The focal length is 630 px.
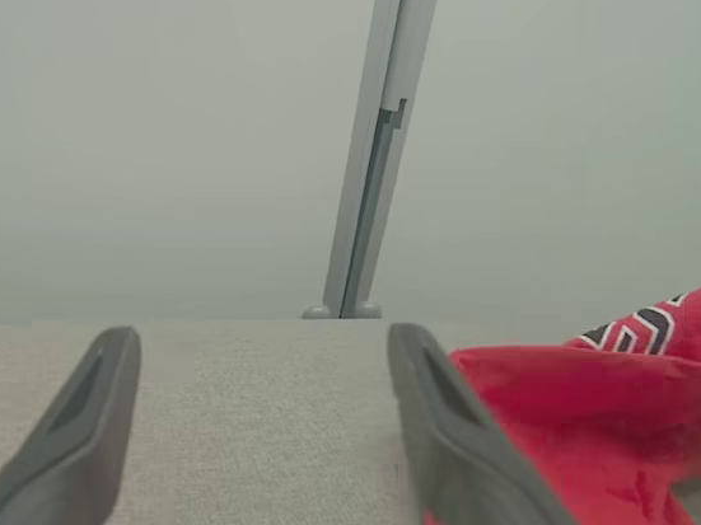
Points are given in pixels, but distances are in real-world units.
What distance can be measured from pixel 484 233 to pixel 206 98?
1.344ft

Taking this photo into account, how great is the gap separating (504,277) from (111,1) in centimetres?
61.0

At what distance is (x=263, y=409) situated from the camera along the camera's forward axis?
348mm

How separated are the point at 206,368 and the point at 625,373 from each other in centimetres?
22.7

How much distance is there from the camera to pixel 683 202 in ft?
3.10

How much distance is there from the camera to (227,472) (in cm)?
29.5

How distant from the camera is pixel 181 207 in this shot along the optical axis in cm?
68.9

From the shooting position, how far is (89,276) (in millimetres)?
680

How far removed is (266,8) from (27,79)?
24.8 centimetres

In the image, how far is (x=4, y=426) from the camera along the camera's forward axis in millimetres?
297

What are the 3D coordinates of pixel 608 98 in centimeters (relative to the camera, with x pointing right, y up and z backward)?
(32.2, 20.6, -83.1)

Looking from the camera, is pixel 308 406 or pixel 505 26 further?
pixel 505 26

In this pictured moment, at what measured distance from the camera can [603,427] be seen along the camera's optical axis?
0.33 meters

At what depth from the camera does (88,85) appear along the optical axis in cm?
60.1

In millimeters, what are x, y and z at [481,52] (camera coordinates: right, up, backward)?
(150, 243, -753)

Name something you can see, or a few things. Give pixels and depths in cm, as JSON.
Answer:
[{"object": "garment", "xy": [634, 412], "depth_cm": 31.9}]

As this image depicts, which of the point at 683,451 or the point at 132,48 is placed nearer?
the point at 683,451

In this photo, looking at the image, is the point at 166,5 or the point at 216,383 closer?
the point at 216,383
